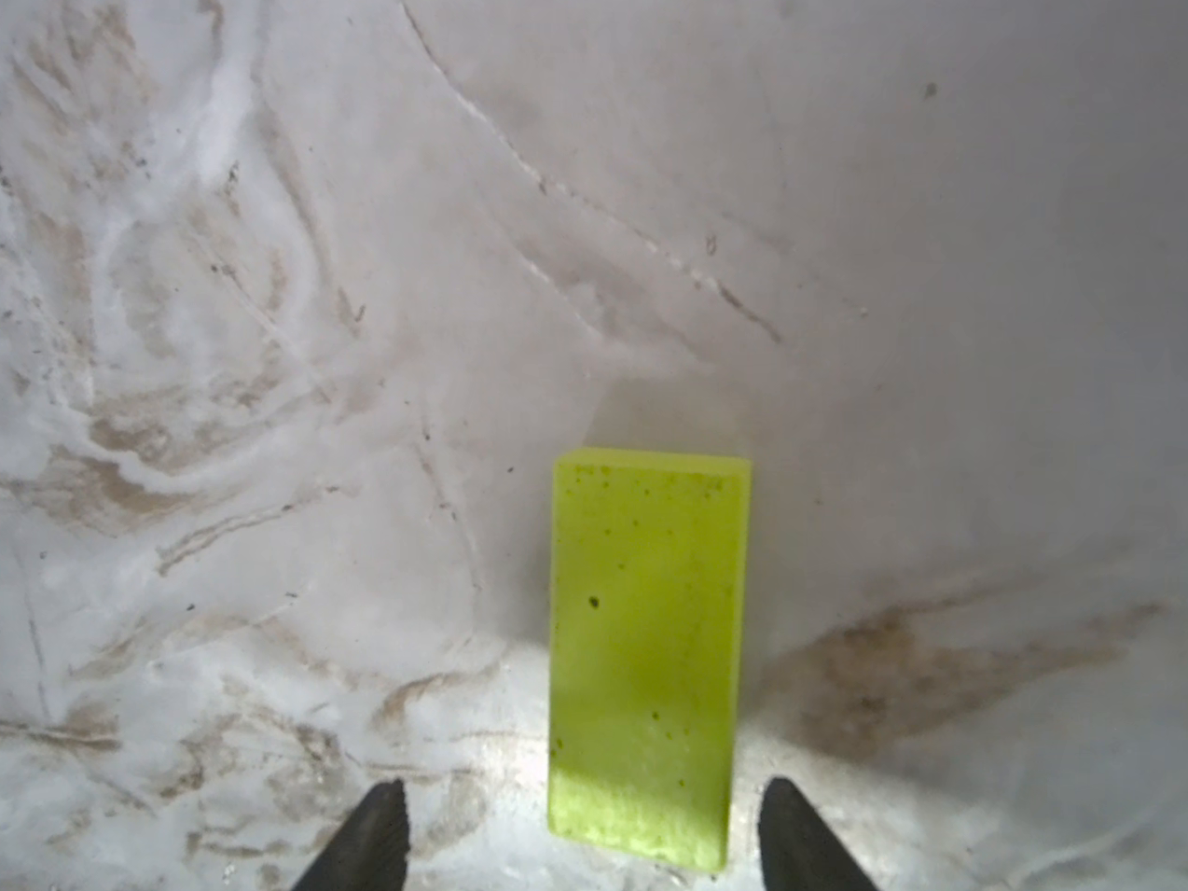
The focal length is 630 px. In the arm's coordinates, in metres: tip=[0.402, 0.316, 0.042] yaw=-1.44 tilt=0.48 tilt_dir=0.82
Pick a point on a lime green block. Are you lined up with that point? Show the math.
Lime green block: at (650, 512)
Going straight down, the gripper lands at: (589, 814)
Gap right in the picture ≈ 0.009 m
Gap up in the picture ≈ 0.043 m
Picture right, in the arm's axes = (cos(yaw), sin(yaw)) = (cos(-1.44), sin(-1.44)) = (0.130, -0.991)
Picture up, in the arm's axes = (-sin(yaw), cos(yaw)) = (0.991, 0.130)
Move = gap right × picture right + gap up × picture up = 0.009 × (0.130, -0.991) + 0.043 × (0.991, 0.130) = (0.044, -0.003) m
Goal = tip + move = (0.402, 0.316) + (0.044, -0.003) = (0.446, 0.313) m
Distance to move = √(0.044² + (-0.003)²) = 0.044 m
Lined up (within 0.02 m)? 0.044 ≥ 0.02, so no
